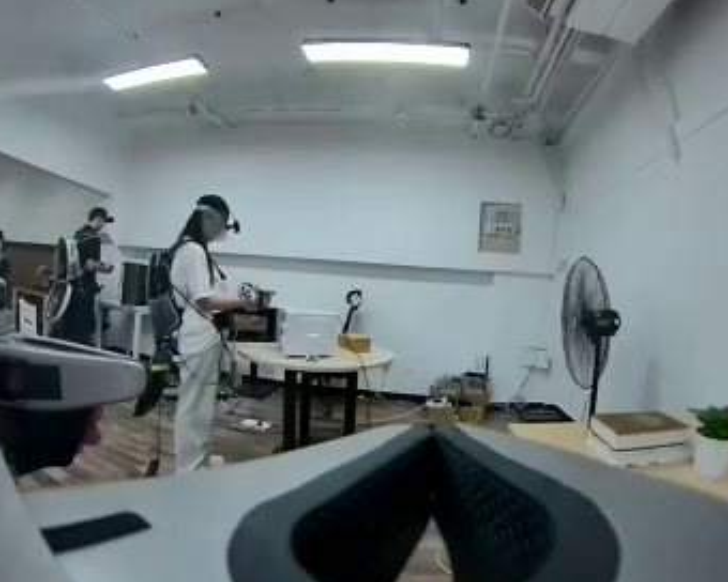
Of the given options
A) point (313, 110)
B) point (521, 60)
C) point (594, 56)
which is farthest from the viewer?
point (313, 110)

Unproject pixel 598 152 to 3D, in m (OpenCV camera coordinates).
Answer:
(1.916, -1.154, 2.090)

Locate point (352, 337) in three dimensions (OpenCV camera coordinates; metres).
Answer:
(-0.080, 0.299, 2.117)

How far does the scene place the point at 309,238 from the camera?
339.3 centimetres

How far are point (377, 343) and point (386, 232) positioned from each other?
113.2 cm

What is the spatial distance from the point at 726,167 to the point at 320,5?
2886 mm

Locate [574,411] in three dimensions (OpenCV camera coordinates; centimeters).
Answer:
(179.1, 110.8, 237.2)

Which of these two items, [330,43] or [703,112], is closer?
[703,112]

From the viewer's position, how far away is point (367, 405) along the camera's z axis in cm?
303.7

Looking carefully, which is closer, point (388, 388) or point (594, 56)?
point (594, 56)

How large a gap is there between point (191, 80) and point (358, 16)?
6.728 feet

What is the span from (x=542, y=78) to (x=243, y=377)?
400.6cm

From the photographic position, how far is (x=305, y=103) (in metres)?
3.095

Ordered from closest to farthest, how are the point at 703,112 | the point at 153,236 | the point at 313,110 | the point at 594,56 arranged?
the point at 703,112, the point at 594,56, the point at 313,110, the point at 153,236

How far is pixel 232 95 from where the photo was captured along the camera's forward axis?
10.614 feet

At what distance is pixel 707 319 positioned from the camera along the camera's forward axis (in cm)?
102.4

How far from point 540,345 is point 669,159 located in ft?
7.056

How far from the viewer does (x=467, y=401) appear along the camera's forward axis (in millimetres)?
2837

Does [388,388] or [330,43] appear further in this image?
[388,388]

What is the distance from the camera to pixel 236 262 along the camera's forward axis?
3603mm

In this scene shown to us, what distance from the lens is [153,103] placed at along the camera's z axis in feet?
11.131

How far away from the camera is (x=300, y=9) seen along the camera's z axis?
205.8 cm

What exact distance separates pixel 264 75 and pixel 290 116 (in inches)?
21.52
